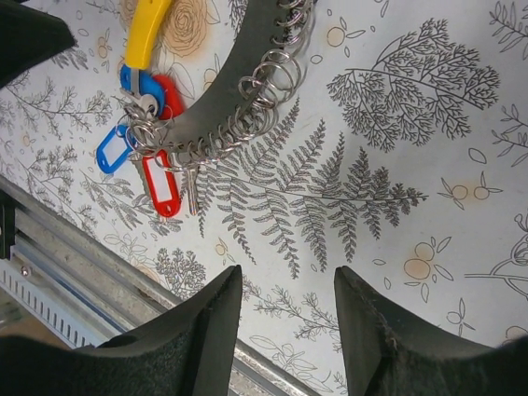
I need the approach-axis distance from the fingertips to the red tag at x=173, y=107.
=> 12.3 cm more.
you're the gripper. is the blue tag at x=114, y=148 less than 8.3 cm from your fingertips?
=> Nope
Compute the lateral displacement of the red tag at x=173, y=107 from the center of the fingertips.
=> I'd say 7.3 cm to the left.
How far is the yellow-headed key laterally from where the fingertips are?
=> About 8.2 cm to the left.
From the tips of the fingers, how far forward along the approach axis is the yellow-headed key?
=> About 14.8 cm, forward only.
